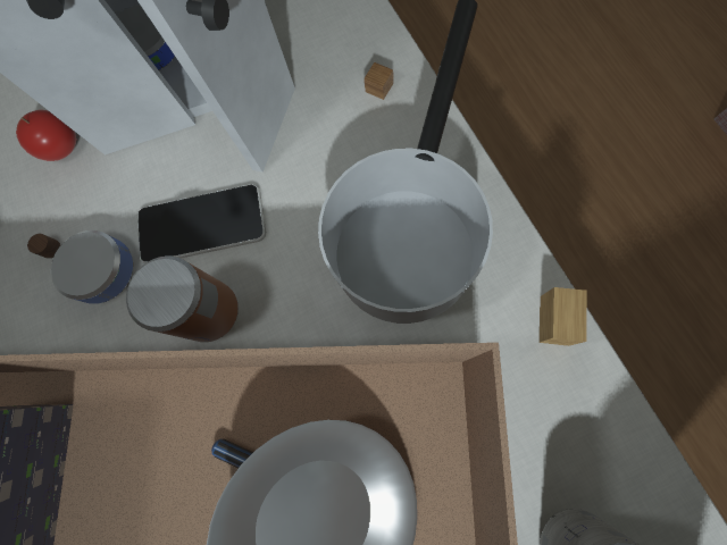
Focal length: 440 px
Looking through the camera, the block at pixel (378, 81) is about 55.7 cm away.
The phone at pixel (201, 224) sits 54.9 cm from the camera.
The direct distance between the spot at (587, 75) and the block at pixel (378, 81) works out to 118.8 cm.
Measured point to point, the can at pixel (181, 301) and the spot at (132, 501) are 24.0 cm apart.
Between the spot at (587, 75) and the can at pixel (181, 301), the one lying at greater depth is the spot at (587, 75).
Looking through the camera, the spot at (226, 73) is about 42.8 cm away.
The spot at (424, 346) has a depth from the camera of 33.1 cm.
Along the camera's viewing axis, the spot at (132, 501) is 47.9 cm out.
